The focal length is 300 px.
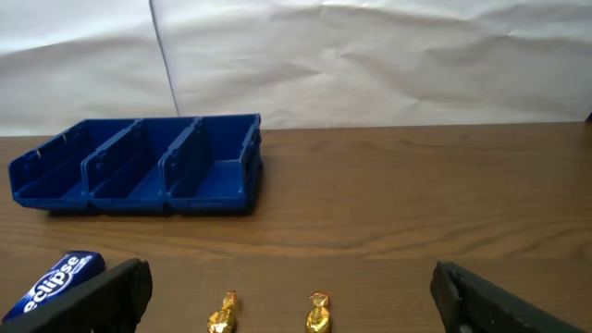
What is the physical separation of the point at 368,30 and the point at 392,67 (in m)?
0.077

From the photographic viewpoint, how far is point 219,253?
333 millimetres

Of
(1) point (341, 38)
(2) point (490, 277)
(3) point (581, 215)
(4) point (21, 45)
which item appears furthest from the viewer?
(4) point (21, 45)

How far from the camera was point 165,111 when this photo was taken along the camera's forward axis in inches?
23.38

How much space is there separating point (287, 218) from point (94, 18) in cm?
48.3

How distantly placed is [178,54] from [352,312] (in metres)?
0.498

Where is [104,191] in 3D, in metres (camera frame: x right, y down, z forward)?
(-0.242, 0.027, 0.383)

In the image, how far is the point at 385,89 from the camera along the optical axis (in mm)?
555

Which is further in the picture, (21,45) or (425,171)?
(21,45)

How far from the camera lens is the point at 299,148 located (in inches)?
21.32

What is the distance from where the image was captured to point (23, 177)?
1.245 feet

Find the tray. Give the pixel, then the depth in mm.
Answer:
(213, 199), 367 mm

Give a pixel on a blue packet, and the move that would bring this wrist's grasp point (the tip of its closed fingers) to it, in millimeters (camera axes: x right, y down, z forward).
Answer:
(51, 281), offset (-224, 73, 178)

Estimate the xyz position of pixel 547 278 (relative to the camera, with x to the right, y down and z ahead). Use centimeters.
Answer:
(24.1, 10.4, 28.6)

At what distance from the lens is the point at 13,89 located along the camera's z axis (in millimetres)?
608

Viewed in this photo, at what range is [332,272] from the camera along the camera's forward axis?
0.305 m

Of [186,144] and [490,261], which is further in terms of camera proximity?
[186,144]

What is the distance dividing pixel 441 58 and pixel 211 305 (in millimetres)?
522

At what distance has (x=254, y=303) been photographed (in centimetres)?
27.8
